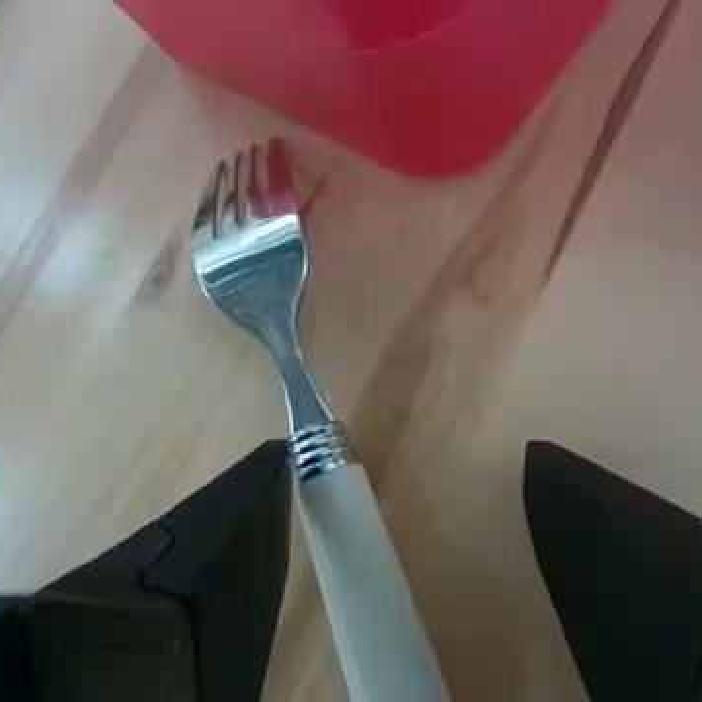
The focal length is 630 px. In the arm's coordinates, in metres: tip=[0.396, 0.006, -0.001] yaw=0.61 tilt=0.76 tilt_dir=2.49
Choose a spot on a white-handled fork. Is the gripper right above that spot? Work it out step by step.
White-handled fork: at (289, 390)
Where the gripper would land: (419, 474)
Error right in the image ≈ -0.024 m
Error up in the image ≈ 0.017 m
Image right, in the arm's axes = (cos(yaw), sin(yaw)) = (cos(0.61), sin(0.61)) = (0.820, 0.573)
Image up, in the arm's axes = (-sin(yaw), cos(yaw)) = (-0.573, 0.820)
Move = error right * image right + error up * image up = -0.024 * (0.820, 0.573) + 0.017 * (-0.573, 0.820) = (-0.029, 0.000) m
New position = tip + move = (0.396, 0.006) + (-0.029, 0.000) = (0.367, 0.006) m
Distance to move = sqrt((-0.029)^2 + 0.000^2) = 0.029 m
Lined up (within 0.02 m)? 0.029 >= 0.02, so no
